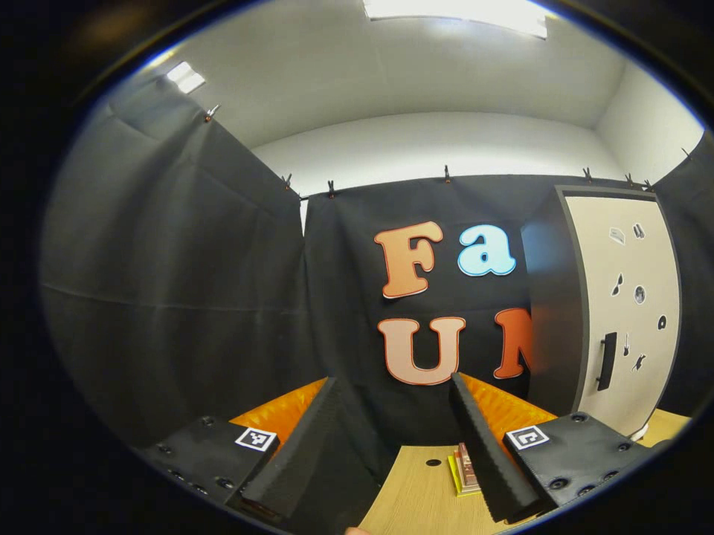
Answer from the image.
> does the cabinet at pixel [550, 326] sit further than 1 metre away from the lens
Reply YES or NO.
NO
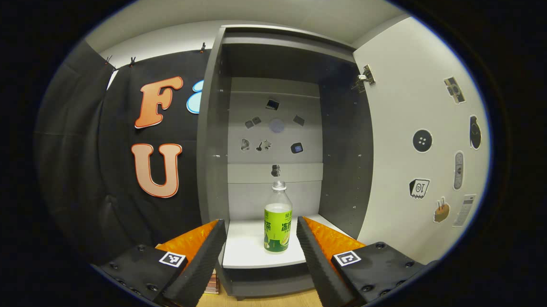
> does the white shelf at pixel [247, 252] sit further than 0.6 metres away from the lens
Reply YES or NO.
NO
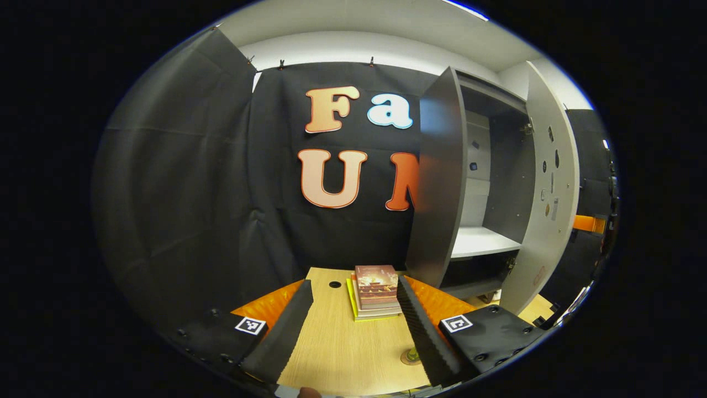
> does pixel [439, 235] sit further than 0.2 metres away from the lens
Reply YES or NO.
YES
